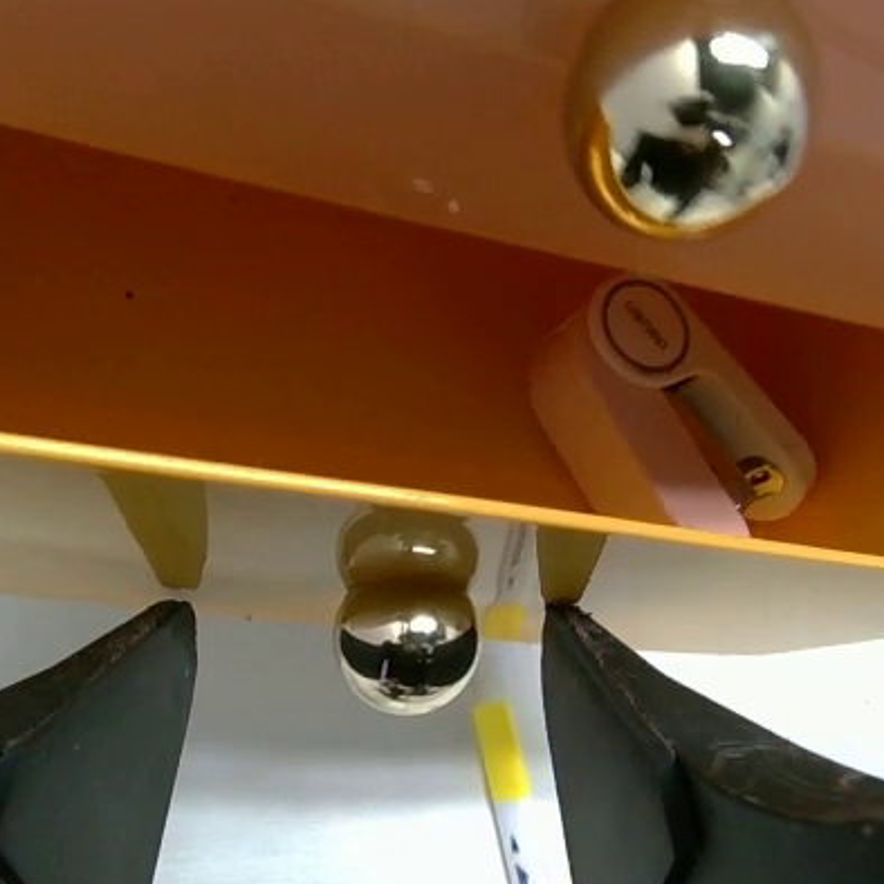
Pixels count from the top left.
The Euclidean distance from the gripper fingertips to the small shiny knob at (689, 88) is 96 mm.
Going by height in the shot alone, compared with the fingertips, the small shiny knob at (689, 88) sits higher.
